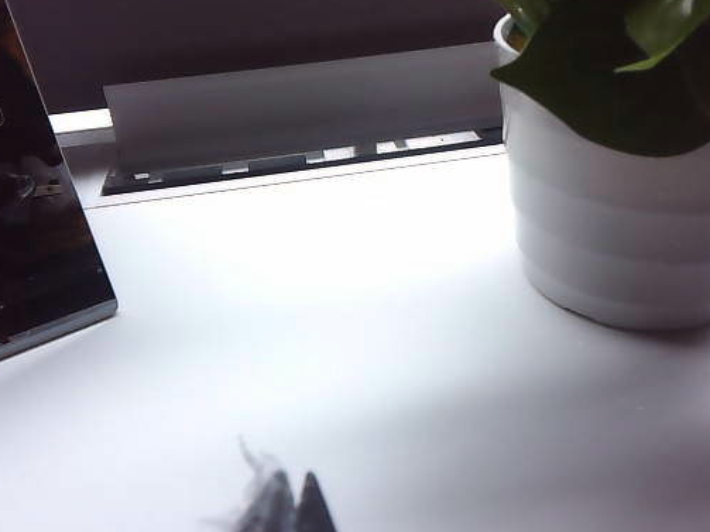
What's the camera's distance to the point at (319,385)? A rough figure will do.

0.30 meters

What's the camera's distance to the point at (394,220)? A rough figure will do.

0.42 meters

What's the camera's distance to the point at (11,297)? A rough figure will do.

0.33 meters

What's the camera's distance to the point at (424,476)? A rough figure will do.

0.26 meters

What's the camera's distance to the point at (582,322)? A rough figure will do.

0.33 meters

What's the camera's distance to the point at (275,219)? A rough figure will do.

0.44 meters

